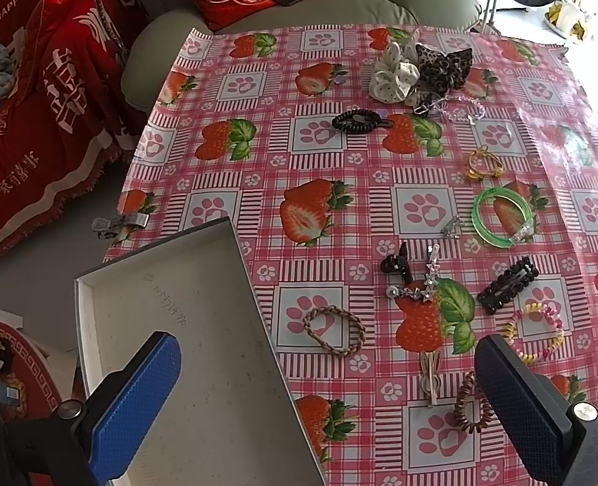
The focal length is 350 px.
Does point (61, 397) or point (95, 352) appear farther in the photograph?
point (61, 397)

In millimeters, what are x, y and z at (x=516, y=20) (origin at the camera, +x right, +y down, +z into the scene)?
(1273, -1332, 1488)

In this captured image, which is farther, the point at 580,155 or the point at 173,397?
the point at 580,155

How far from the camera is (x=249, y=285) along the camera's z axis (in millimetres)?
329

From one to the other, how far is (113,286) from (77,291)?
0.156 feet

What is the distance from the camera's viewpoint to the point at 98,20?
2.436ft

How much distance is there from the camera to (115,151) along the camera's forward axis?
97.8 cm

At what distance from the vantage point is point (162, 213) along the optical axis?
0.43 meters

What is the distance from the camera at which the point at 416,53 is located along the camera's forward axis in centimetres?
44.2

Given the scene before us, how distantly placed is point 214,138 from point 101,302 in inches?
10.58

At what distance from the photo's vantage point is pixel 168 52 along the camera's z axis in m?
0.72

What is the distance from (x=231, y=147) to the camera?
45.8 cm

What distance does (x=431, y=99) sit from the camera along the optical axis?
1.483 ft

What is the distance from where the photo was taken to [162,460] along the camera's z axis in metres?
0.29

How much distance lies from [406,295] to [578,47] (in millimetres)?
2252

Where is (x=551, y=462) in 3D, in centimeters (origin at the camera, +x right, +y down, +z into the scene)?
(5.6, 5.2, 5.3)

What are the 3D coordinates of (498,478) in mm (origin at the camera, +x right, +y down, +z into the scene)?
(185, 230, 241)

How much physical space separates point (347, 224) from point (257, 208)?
0.11m

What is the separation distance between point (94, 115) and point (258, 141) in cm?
72.5

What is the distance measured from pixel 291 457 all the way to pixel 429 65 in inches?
20.85

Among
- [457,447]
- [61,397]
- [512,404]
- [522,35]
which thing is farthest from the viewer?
[522,35]

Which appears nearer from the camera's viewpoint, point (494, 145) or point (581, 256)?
point (581, 256)

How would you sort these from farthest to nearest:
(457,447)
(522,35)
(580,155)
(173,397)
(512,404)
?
(522,35)
(580,155)
(173,397)
(457,447)
(512,404)
